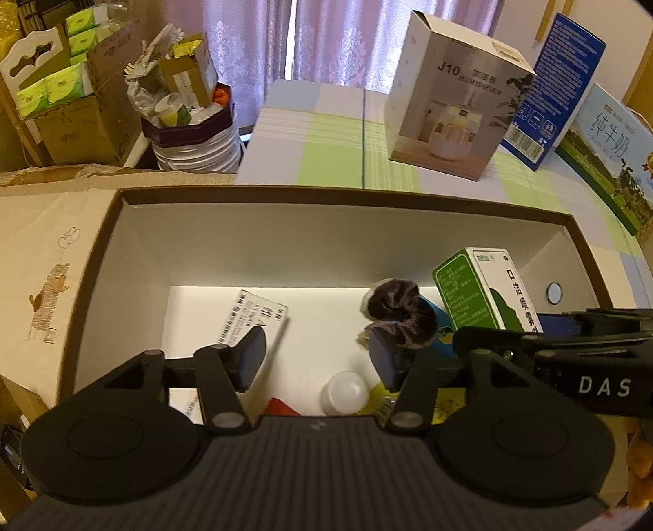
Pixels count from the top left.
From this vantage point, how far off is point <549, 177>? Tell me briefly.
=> In camera coordinates, point <549, 177> has a depth of 16.4 in.
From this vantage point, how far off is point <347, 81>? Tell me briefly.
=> In camera coordinates, point <347, 81> has a depth of 46.8 in.
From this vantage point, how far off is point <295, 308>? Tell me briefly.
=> In camera coordinates, point <295, 308> has a depth of 9.5 in.
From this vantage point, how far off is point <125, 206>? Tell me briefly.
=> In camera coordinates, point <125, 206> has a depth of 6.0 in.
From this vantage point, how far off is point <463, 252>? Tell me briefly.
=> In camera coordinates, point <463, 252> has a depth of 5.7 in.
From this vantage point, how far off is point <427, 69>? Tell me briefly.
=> In camera coordinates, point <427, 69> has a depth of 9.9 in.
